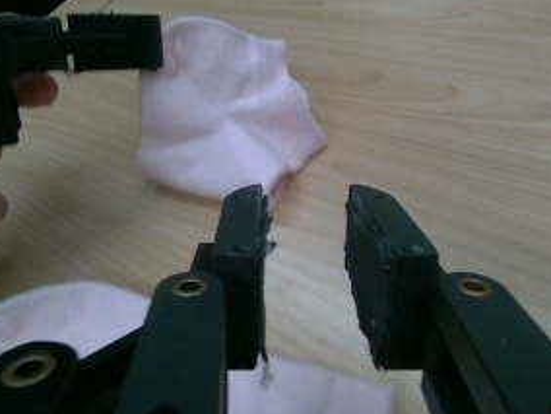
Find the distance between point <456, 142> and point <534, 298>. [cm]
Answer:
7.7 centimetres
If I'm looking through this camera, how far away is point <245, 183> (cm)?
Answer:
20.5 centimetres
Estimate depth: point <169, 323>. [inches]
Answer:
2.5 inches
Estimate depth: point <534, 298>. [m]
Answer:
0.149 metres
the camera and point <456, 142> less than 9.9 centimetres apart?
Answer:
no
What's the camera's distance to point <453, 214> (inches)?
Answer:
6.9 inches
